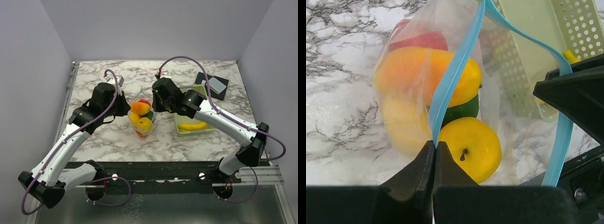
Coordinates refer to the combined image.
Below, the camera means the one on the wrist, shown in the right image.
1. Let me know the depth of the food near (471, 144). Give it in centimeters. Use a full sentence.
The estimated depth of the food near (471, 144) from the camera is 24.7 cm.
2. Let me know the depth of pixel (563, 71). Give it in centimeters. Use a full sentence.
The estimated depth of pixel (563, 71) from the camera is 19.1 cm.
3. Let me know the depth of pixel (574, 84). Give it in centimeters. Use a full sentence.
The estimated depth of pixel (574, 84) from the camera is 16.9 cm.
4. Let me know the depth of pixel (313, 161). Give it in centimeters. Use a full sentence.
The estimated depth of pixel (313, 161) from the camera is 33.0 cm.
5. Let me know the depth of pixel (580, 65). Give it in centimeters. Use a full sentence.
The estimated depth of pixel (580, 65) from the camera is 18.3 cm.
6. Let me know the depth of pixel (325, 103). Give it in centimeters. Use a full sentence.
The estimated depth of pixel (325, 103) from the camera is 34.1 cm.
